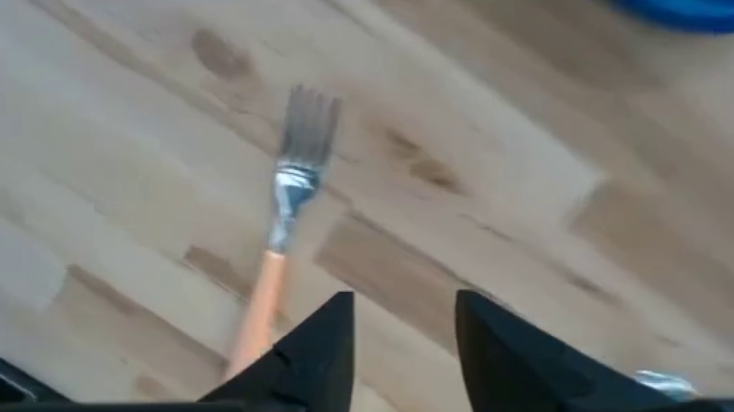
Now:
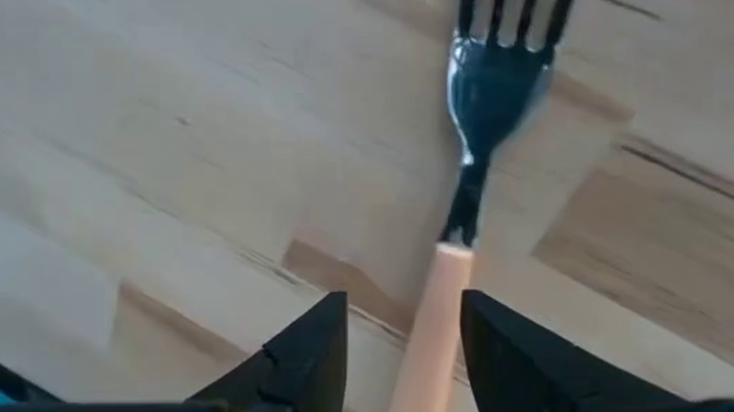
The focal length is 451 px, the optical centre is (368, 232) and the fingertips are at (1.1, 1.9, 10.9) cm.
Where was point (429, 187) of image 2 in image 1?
[260, 222]
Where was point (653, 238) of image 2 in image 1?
[364, 257]
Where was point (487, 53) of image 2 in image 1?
[294, 168]
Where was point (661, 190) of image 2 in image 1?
[366, 235]
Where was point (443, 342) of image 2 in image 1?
[265, 304]
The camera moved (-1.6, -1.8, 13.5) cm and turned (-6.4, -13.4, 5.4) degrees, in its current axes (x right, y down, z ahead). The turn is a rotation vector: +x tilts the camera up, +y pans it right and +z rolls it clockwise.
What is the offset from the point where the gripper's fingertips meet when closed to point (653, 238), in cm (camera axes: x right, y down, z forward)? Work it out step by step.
Match in image 1: (364, 257)
Lens distortion: small
With the camera's turn undone = (364, 257) rotated by (6.4, 13.4, -5.4) degrees = (471, 202)
Parallax in x = 471 - 653 = -182 px
Pixels from centre = 471 - 368 = 103 px
Depth = (focal length · move right - pixels from centre · move ahead) / parallax = (451 · (-1.6) - 103 · 13.5) / (-182) = (-721.6 - 1390.5) / (-182) = -2112.1 / (-182) = 11.6 cm
Right of the camera = (x - centre x) · depth / focal length = (653 - 368) · 11.6 / 451 = 7.3 cm
Down from the camera = (y - centre y) · depth / focal length = (238 - 232) · 11.6 / 451 = 0.2 cm
From the fingertips = (right, down, depth) - fingertips = (7.3, 0.2, 11.6) - (1.1, 1.9, 10.9) = (6.2, -1.7, 0.7) cm
Is that point where the fingertips would close? no
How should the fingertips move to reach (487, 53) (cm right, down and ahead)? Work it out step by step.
Match in image 1: (294, 168)
Lens distortion: small
With the camera's turn undone = (294, 168) rotated by (6.4, 13.4, -5.4) degrees = (392, 119)
Parallax in x = 392 - 487 = -95 px
Pixels from centre = 392 - 368 = 24 px
Depth = (focal length · move right - pixels from centre · move ahead) / parallax = (451 · (-1.6) - 24 · 13.5) / (-95) = (-721.6 - 324) / (-95) = -1045.6 / (-95) = 11.0 cm
Right of the camera = (x - centre x) · depth / focal length = (487 - 368) · 11.0 / 451 = 2.9 cm
Down from the camera = (y - centre y) · depth / focal length = (53 - 232) · 11.0 / 451 = -4.4 cm
From the fingertips = (right, down, depth) - fingertips = (2.9, -4.4, 11.0) - (1.1, 1.9, 10.9) = (1.8, -6.3, 0.1) cm
Is that point where the fingertips would close? no
